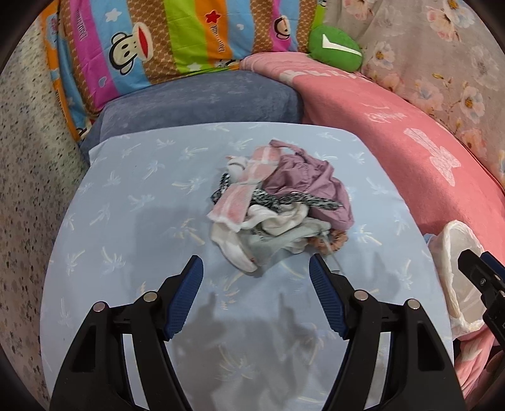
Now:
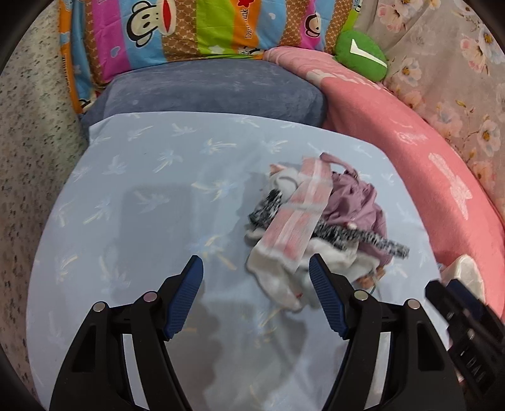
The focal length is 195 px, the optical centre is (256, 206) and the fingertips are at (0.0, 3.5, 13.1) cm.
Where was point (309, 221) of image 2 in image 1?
[248, 191]
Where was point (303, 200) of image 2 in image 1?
[247, 178]
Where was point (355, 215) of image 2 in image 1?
[305, 187]
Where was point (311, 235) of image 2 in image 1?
[250, 202]
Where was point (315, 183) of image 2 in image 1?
[258, 164]
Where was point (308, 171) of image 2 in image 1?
[258, 157]
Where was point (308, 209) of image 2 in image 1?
[248, 183]
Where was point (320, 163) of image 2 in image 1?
[269, 149]
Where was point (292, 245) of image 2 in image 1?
[234, 211]
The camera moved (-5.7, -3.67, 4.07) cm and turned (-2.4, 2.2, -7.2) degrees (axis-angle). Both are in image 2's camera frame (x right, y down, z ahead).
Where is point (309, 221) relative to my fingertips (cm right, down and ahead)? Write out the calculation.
In image 1: (248, 191)
Lens distortion: small
Without the rotation = (248, 191) rotated by (2.4, -2.2, 7.2) degrees = (243, 181)
Disparity in x = 243 - 309 = -66 px
Pixels from centre = 243 - 256 = -13 px
Depth = (focal length * move right - pixels from centre * move ahead) / disparity = (195 * (-5.7) - (-13) * 4.07) / (-66) = (-1111.5 - (-52.91)) / (-66) = -1058.59 / (-66) = 16.0 cm
Right of the camera = (x - centre x) * depth / focal length = (309 - 256) * 16.0 / 195 = 4.3 cm
Down from the camera = (y - centre y) * depth / focal length = (221 - 206) * 16.0 / 195 = 1.2 cm
Offset = (right, down, depth) - fingertips = (4.3, 1.2, 16.0) - (0.0, 3.5, 13.1) = (4.3, -2.3, 2.9) cm
Between the fingers? no
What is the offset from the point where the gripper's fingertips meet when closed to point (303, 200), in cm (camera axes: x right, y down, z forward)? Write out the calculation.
In image 1: (247, 178)
Lens distortion: small
Without the rotation = (247, 178) rotated by (2.4, -2.2, 7.2) degrees = (244, 168)
Disparity in x = 244 - 303 = -59 px
Pixels from centre = 244 - 256 = -12 px
Depth = (focal length * move right - pixels from centre * move ahead) / disparity = (195 * (-5.7) - (-12) * 4.07) / (-59) = (-1111.5 - (-48.84)) / (-59) = -1062.66 / (-59) = 18.0 cm
Right of the camera = (x - centre x) * depth / focal length = (303 - 256) * 18.0 / 195 = 4.3 cm
Down from the camera = (y - centre y) * depth / focal length = (200 - 206) * 18.0 / 195 = -0.6 cm
Offset = (right, down, depth) - fingertips = (4.3, -0.6, 18.0) - (0.0, 3.5, 13.1) = (4.3, -4.1, 4.9) cm
Between the fingers? no
